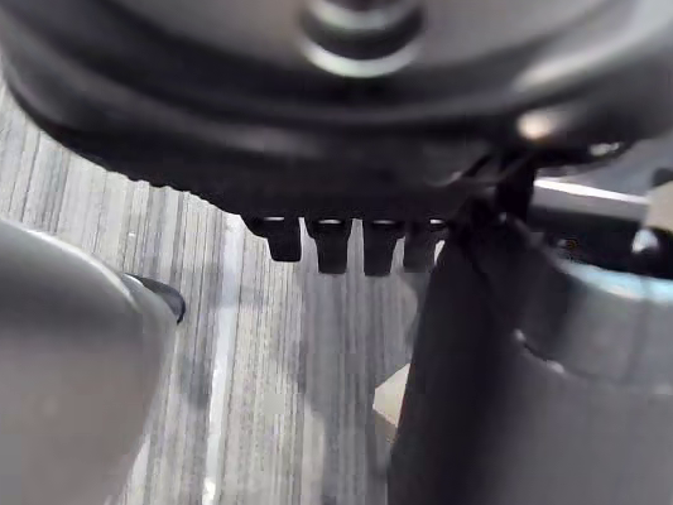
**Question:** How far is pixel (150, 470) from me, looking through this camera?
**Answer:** 49.7 centimeters.

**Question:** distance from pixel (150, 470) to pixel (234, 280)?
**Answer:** 27.1 centimeters.

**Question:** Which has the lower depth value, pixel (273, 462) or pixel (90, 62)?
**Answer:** Pixel (90, 62).

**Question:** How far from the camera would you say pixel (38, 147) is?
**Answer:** 56.5 centimeters.

